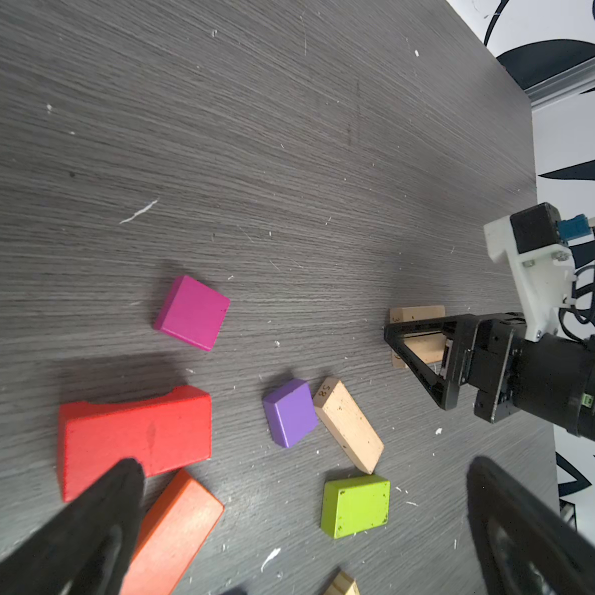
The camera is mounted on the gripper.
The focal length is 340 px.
Input: If you cropped rows off the bottom of the photo one at a time, which of the orange block at pixel 177,524 or the red block at pixel 136,432 would disappear first?
Output: the orange block
Input: Would nudging the camera leftward bring the red block at pixel 136,432 closer to the middle of the view?
Output: yes
Input: If you stood beside the camera facing the same way as the lens, which side is the red block at pixel 136,432 on, left or right?
Output: left
Input: If you crop this photo from the bottom edge upward, is the red block at pixel 136,432 the last of the two to be cut away, compared with the orange block at pixel 177,524?
Output: yes
